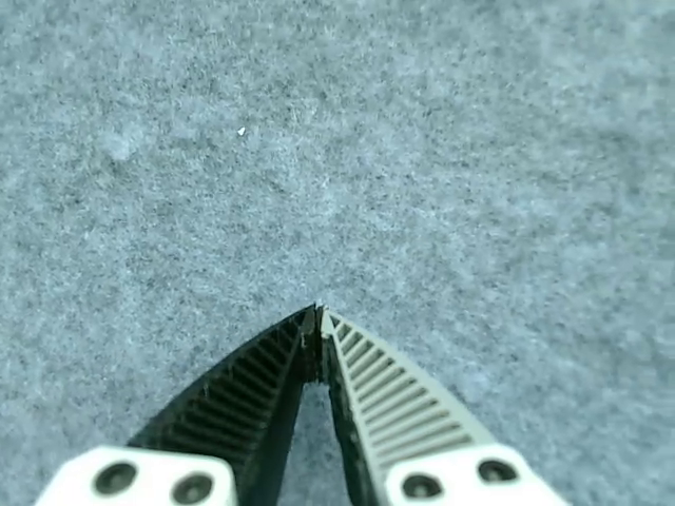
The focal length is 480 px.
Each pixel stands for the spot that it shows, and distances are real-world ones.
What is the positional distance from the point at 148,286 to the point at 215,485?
8.2 cm

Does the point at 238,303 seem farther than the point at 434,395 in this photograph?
Yes

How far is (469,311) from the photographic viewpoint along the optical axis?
119 millimetres

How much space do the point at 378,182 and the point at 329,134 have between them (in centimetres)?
1.9

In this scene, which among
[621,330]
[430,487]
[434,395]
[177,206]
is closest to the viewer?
[430,487]

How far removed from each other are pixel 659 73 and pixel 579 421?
85 millimetres

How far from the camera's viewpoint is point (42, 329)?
0.145m

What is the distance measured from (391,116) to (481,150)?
0.97 inches

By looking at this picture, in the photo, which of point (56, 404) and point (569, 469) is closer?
point (569, 469)

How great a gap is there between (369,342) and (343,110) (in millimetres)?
62

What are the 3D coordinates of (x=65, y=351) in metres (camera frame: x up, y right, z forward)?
(-0.029, -0.081, 0.143)

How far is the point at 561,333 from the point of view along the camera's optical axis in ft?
0.377

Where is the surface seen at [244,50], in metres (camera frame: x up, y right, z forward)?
(0.057, -0.026, 0.134)

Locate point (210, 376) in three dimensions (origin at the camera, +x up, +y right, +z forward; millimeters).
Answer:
(-25, -26, 98)

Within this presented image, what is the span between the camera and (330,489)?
0.393ft

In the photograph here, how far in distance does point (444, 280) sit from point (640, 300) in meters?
0.045

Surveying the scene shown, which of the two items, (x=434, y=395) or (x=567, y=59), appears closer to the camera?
(x=434, y=395)

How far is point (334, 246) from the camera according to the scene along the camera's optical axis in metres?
0.126

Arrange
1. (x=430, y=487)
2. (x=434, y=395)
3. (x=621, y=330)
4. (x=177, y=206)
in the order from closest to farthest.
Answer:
1. (x=430, y=487)
2. (x=434, y=395)
3. (x=621, y=330)
4. (x=177, y=206)

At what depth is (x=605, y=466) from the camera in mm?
113

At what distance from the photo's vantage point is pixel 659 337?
11.1cm

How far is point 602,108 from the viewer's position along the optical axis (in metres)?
0.115

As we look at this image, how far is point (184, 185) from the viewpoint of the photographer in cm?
13.6
